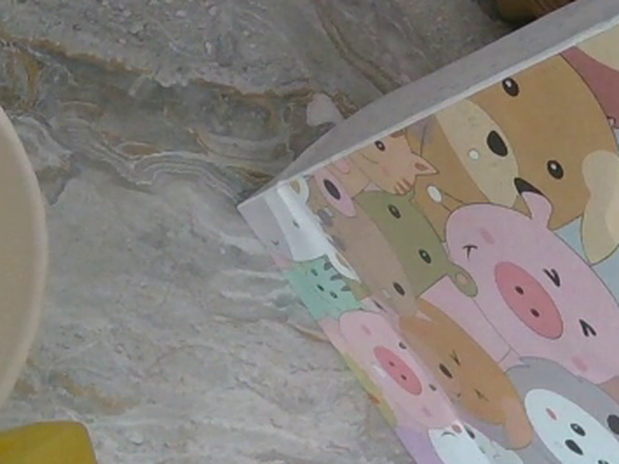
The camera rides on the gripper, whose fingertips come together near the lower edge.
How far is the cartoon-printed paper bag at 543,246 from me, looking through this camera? I'd say 7.1in.
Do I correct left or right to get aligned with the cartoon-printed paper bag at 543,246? It's right for the cartoon-printed paper bag at 543,246.
